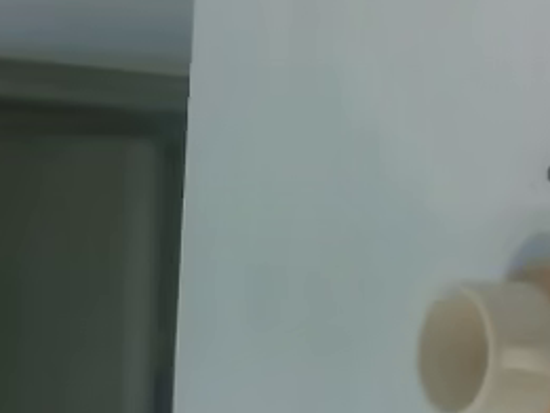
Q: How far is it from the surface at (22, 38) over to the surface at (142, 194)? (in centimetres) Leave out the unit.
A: 30.3
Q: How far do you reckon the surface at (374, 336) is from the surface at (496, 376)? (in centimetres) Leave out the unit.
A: 17.3
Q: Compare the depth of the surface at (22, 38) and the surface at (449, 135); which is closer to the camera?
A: surface at (449, 135)
